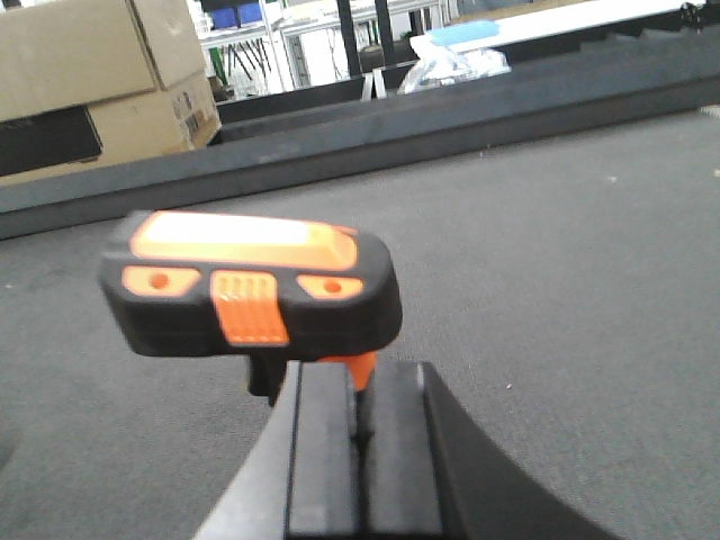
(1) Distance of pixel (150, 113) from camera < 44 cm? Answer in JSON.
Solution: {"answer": false}
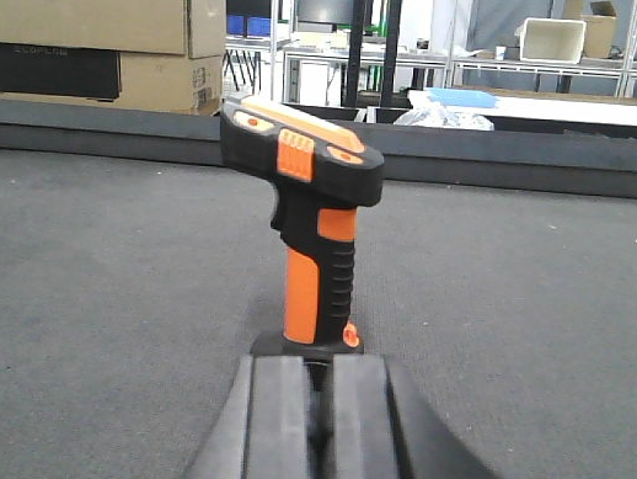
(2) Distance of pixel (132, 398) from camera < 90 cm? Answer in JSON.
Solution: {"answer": true}
